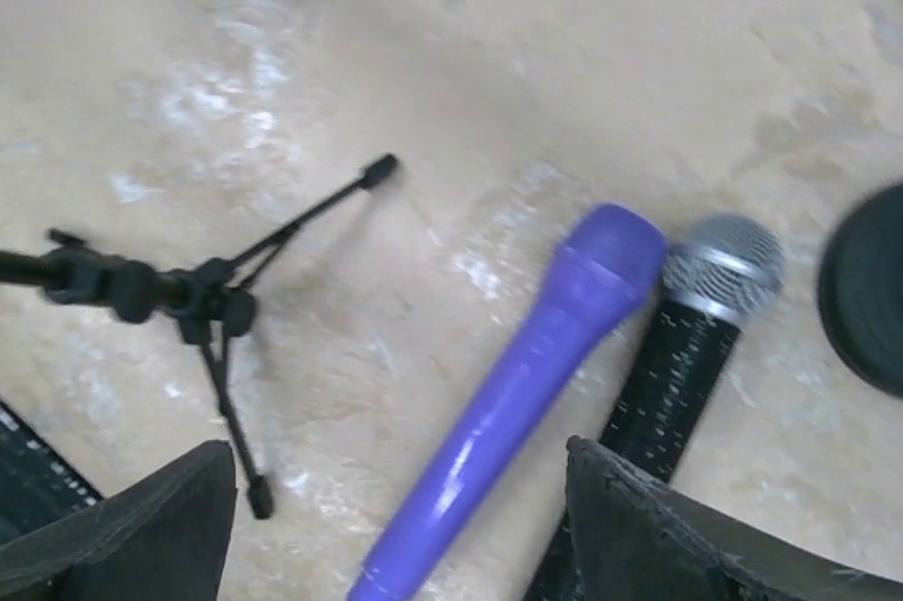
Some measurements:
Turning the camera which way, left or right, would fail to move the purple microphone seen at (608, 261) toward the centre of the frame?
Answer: Left.
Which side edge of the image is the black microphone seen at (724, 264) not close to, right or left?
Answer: Left.
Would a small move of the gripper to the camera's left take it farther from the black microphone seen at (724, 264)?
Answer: Yes.
